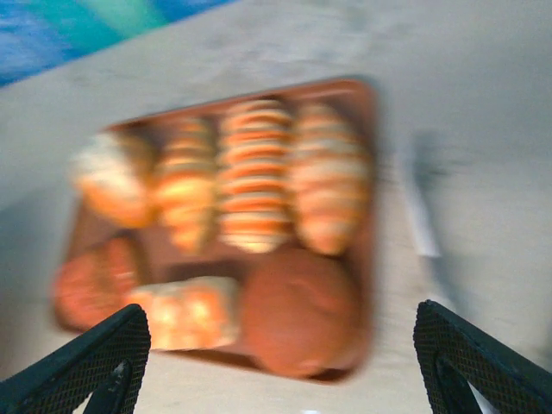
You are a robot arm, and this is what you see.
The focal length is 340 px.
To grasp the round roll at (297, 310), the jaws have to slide right.
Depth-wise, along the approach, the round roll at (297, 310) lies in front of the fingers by 10.7 cm.
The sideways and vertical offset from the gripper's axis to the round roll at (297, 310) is 1.2 cm to the right and 10.3 cm down.
